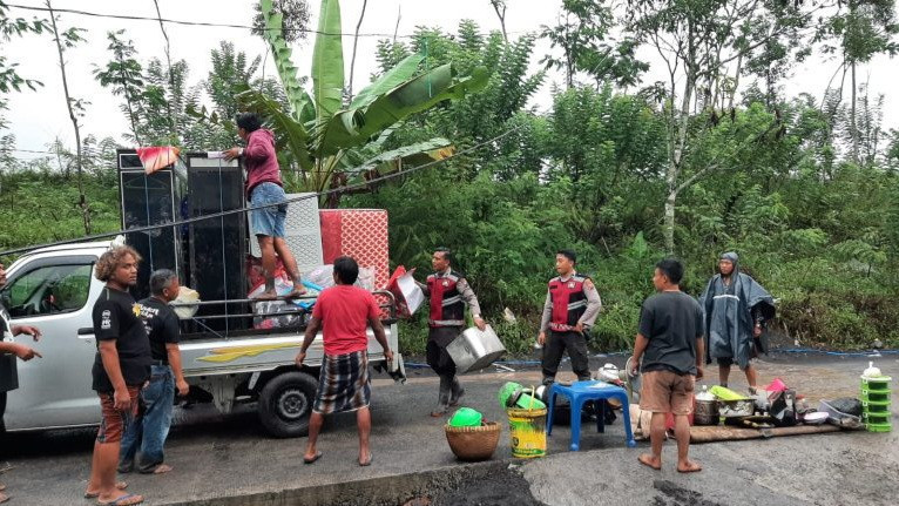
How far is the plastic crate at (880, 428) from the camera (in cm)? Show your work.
Edges: (865, 427), (892, 428)
Physical size ~ 25.6 cm
Size in the image = sqrt((892 - 865)**2 + (428 - 427)**2) = 27 px
Focal length ~ 670 px
Depth = focal length * physical size / size in the image = 670 * 25.6 / 27 = 635.3 cm
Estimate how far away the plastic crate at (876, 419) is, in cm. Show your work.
Edges: (864, 419), (891, 418)
Physical size ~ 26.2 cm
Size in the image = sqrt((891 - 864)**2 + (419 - 418)**2) = 27 px
Depth = focal length * physical size / size in the image = 670 * 26.2 / 27 = 650.1 cm
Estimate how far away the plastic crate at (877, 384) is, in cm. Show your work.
Edges: (861, 382), (890, 383)
Physical size ~ 27.7 cm
Size in the image = sqrt((890 - 861)**2 + (383 - 382)**2) = 29 px
Depth = focal length * physical size / size in the image = 670 * 27.7 / 29 = 640.0 cm
